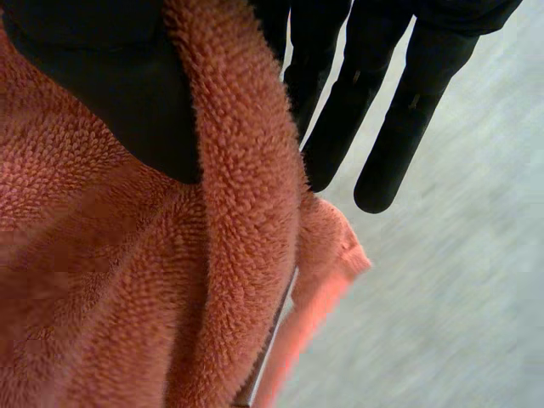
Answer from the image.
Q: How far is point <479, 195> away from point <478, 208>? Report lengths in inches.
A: 0.7 inches
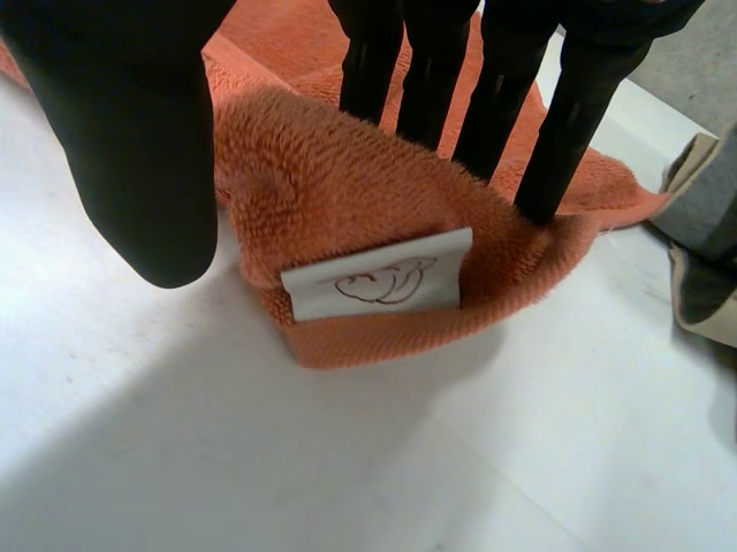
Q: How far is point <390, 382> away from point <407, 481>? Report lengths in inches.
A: 1.2 inches
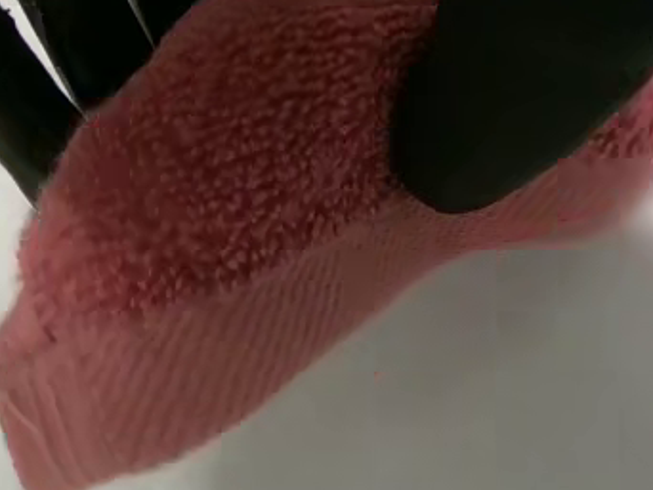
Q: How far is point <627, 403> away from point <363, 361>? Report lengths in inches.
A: 2.0 inches
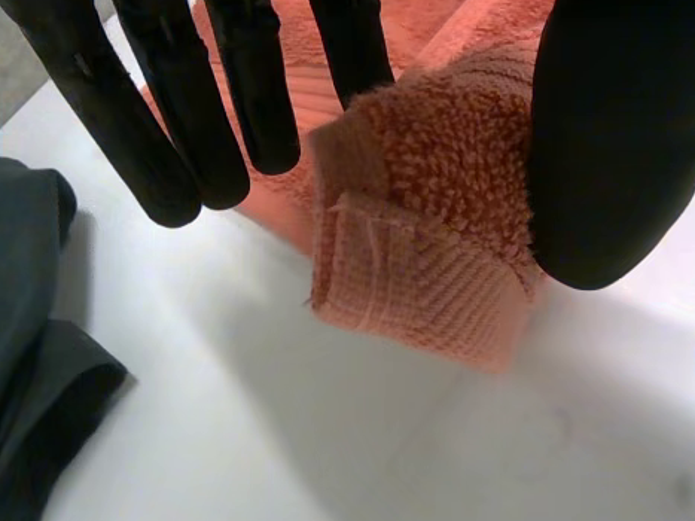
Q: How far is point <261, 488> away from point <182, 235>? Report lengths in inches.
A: 5.1 inches
